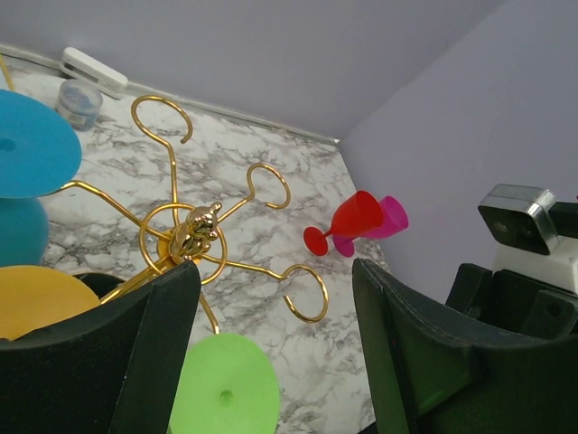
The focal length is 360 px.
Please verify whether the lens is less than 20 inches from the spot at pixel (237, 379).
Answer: Yes.
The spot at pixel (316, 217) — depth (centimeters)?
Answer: 86.7
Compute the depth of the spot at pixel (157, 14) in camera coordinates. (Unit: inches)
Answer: 23.4
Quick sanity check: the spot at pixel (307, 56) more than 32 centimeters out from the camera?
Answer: Yes.
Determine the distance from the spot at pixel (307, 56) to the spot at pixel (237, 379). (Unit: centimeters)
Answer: 73.3
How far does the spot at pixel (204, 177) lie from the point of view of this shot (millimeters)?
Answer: 694
